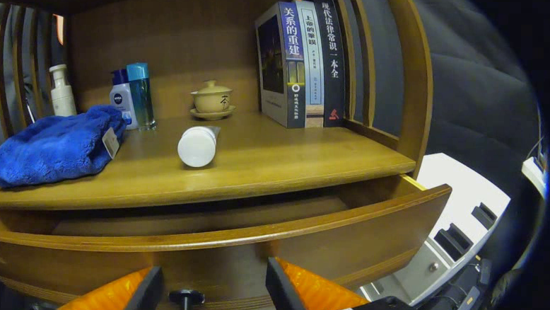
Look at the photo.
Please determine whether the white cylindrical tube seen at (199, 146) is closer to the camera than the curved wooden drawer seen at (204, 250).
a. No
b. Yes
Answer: a
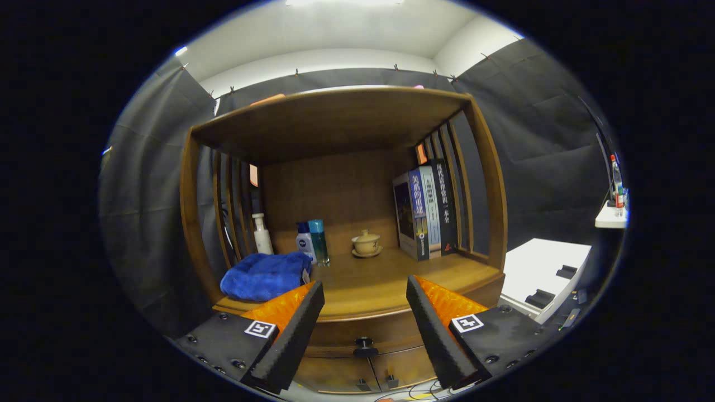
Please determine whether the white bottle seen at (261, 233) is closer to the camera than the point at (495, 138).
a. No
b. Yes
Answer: b
